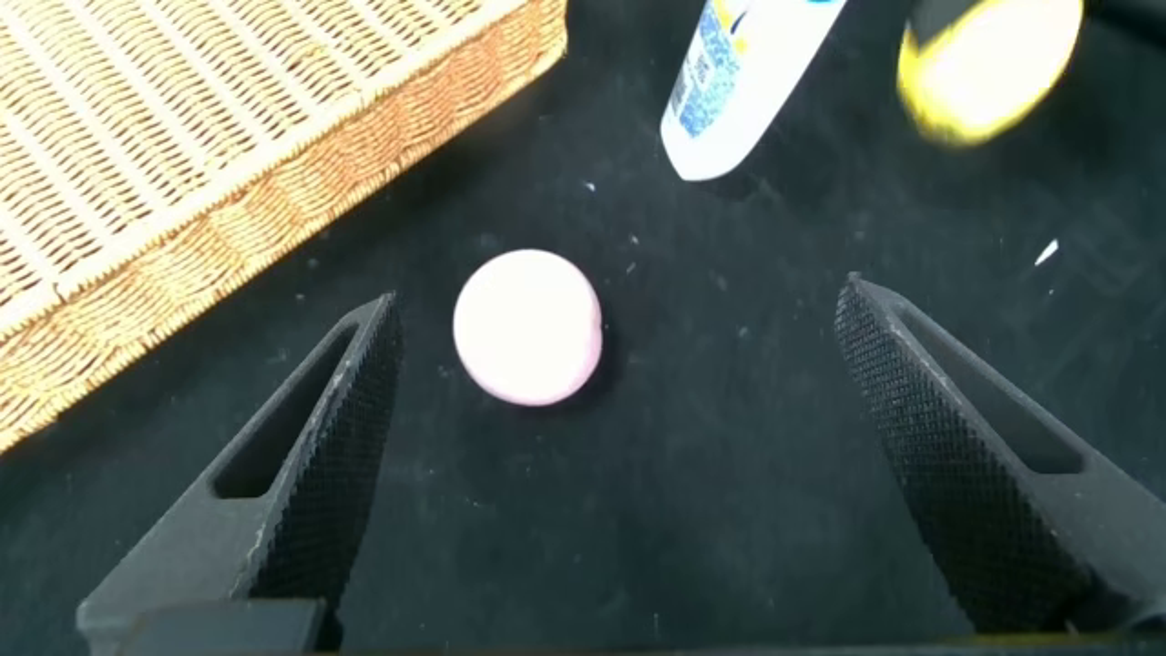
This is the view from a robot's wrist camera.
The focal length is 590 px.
> Estimate the real-world distance between the pink ball seen at [529, 323] and the white bottle seen at [738, 82]. A rough figure will do.
Approximately 13 centimetres.
> What does the pink ball seen at [529, 323] measure across? A rough figure will do.
My estimate is 6 centimetres.
> Along the viewing direction, how far away is the white bottle seen at [738, 82]? A rough figure will do.
25 centimetres or so.
> What distance is the pink ball seen at [529, 323] from the camera at? A rough figure will do.
Close to 25 centimetres.
